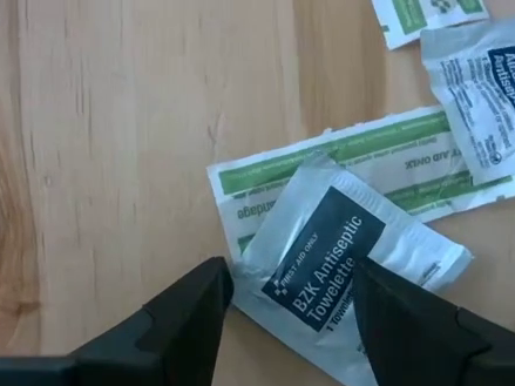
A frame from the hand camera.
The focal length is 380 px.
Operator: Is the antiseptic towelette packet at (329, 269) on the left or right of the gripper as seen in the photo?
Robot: Right.
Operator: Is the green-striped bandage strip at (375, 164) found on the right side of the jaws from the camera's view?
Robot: Yes.
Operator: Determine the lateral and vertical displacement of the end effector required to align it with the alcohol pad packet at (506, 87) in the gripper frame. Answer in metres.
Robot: Right 0.069m / up 0.053m.
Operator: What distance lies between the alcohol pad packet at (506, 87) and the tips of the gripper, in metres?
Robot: About 0.091m.
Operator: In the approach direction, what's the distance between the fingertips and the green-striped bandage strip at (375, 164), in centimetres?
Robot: About 1.8cm.
